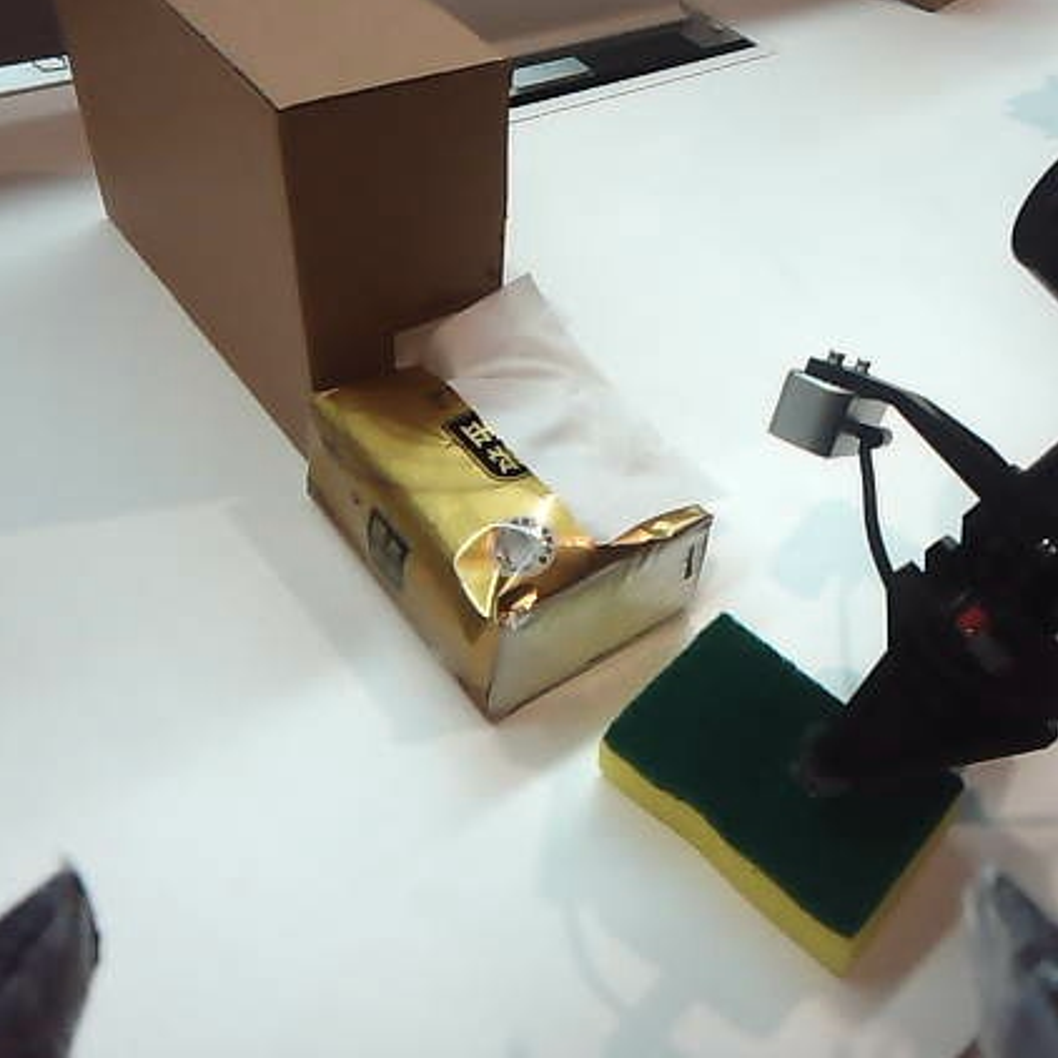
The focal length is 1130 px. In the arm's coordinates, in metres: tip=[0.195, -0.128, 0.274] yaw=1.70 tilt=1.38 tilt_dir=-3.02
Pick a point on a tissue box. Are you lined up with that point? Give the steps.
Tissue box: pixel (482, 555)
Where the gripper would land if it went straight down: below the image
Error right in the image ≈ -0.034 m
Error up in the image ≈ 0.232 m
Image right, in the arm's axes = (cos(yaw), sin(yaw)) = (cos(1.70), sin(1.70)) = (-0.129, 0.992)
Image up, in the arm's axes = (-sin(yaw), cos(yaw)) = (-0.992, -0.129)
Move = error right × image right + error up × image up = -0.034 × (-0.129, 0.992) + 0.232 × (-0.992, -0.129) = (-0.226, -0.064) m
New position = tip + move = (0.195, -0.128) + (-0.226, -0.064) = (-0.031, -0.192) m
Length of the move = √((-0.226)² + (-0.064)²) = 0.235 m
Lined up (within 0.02 m)? 0.235 ≥ 0.02, so no
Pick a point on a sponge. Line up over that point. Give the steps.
Sponge: pixel (705, 745)
Where the gripper would land if it went straight down: below the image
Error right in the image ≈ 0.046 m
Error up in the image ≈ 0.186 m
Image right, in the arm's axes = (cos(yaw), sin(yaw)) = (cos(1.70), sin(1.70)) = (-0.129, 0.992)
Image up, in the arm's axes = (-sin(yaw), cos(yaw)) = (-0.992, -0.129)
Move = error right × image right + error up × image up = 0.046 × (-0.129, 0.992) + 0.186 × (-0.992, -0.129) = (-0.190, 0.022) m
New position = tip + move = (0.195, -0.128) + (-0.190, 0.022) = (0.005, -0.106) m
Length of the move = √((-0.190)² + 0.022²) = 0.191 m
Already lined up (within 0.02 m)? 0.191 ≥ 0.02, so no
